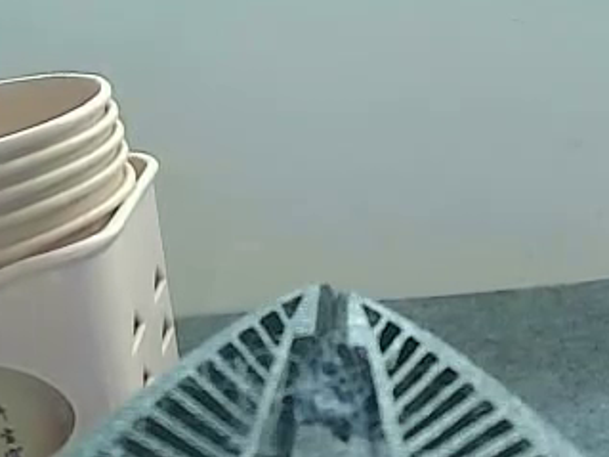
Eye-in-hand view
The z-distance from the camera to point 495,67 is 446 mm.
The straight-line distance between point 153,73 and point 42,230 is 271 mm.
The real-world distance between point 2,54 and point 468,44 is approximately 244 mm.
The estimated distance from point 556,75 to point 495,67 is 34 mm.
Between point 42,230 and point 2,54, the one that comes first in depth is point 42,230.
